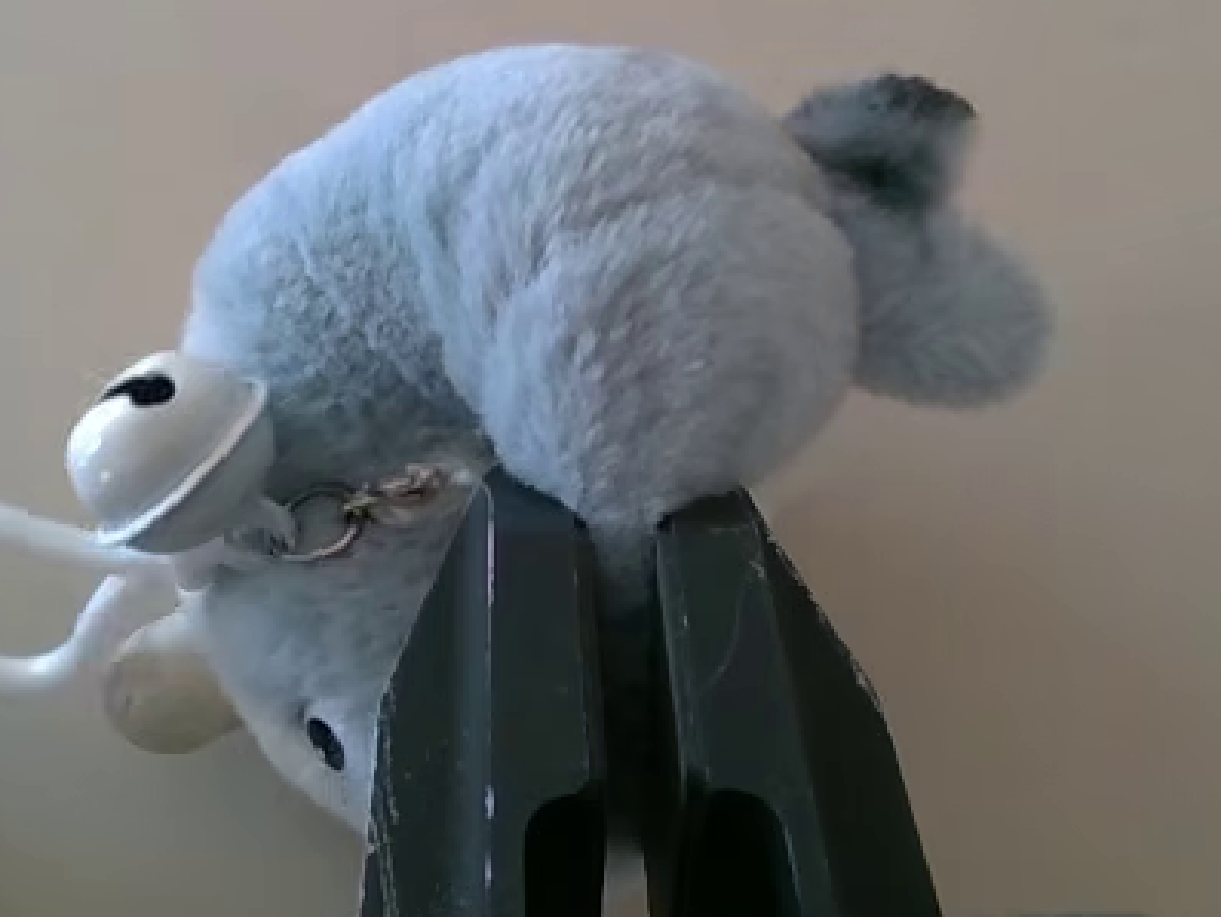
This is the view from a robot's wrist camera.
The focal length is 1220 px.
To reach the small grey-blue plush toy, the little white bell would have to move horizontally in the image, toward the right.
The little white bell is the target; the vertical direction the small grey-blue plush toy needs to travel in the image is down.
